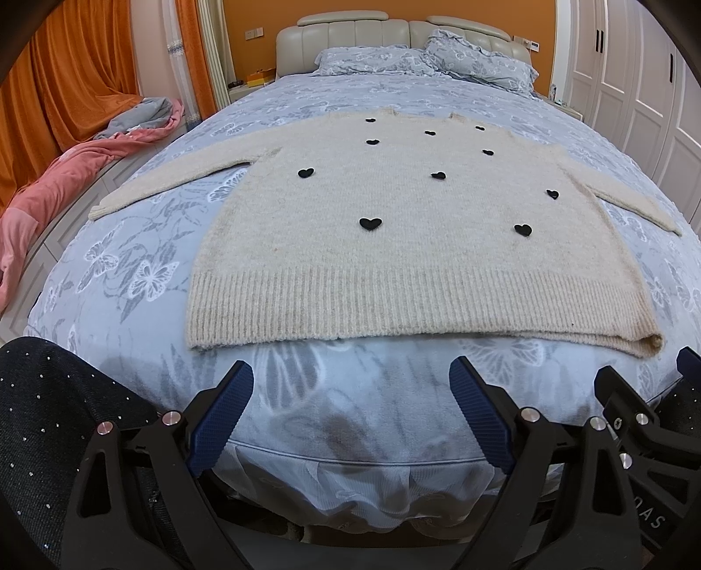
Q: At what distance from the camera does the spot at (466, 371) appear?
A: around 9.4 cm
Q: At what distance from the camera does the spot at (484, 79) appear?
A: around 105.0 cm
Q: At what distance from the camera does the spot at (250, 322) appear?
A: around 17.8 cm
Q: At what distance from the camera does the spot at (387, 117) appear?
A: around 45.4 cm
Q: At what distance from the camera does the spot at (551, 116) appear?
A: around 71.8 cm
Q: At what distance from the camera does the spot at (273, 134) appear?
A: around 43.9 cm
